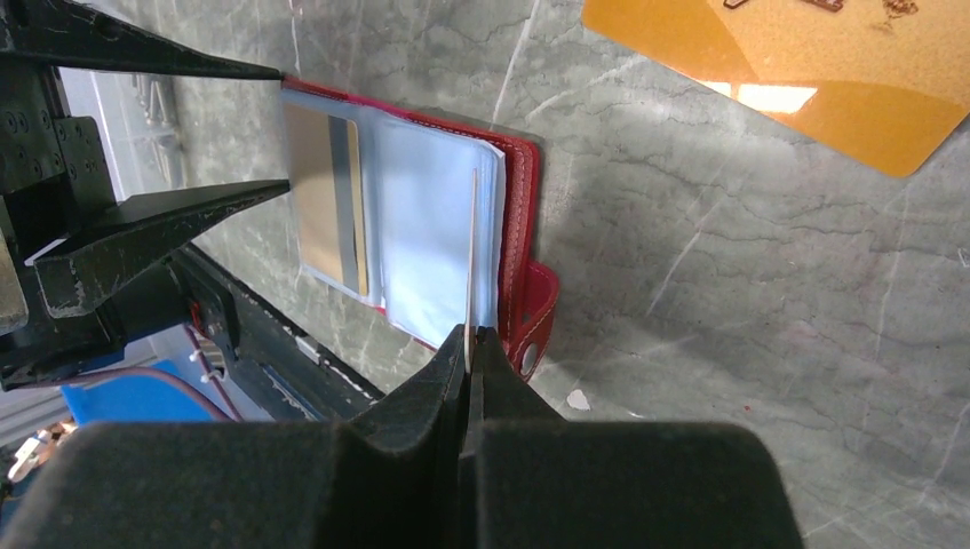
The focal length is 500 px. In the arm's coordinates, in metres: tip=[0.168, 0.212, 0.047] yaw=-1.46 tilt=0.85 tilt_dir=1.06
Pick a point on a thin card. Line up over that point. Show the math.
Thin card: at (471, 263)
Spot straight below the gripper: (545, 296)
Offset right in the picture ≈ -0.027 m
Offset up in the picture ≈ 0.007 m
Picture right, in the arm's axes = (cos(yaw), sin(yaw)) = (cos(-1.46), sin(-1.46)) = (0.111, -0.994)
Picture up, in the arm's axes = (-sin(yaw), cos(yaw)) = (0.994, 0.111)
Move = offset right × picture right + offset up × picture up = -0.027 × (0.111, -0.994) + 0.007 × (0.994, 0.111) = (0.004, 0.028) m
New position = tip + move = (0.168, 0.212) + (0.004, 0.028) = (0.172, 0.240) m
Distance to move = √(0.004² + 0.028²) = 0.028 m
Lined up to begin with (within 0.02 m)? 0.028 ≥ 0.02, so no
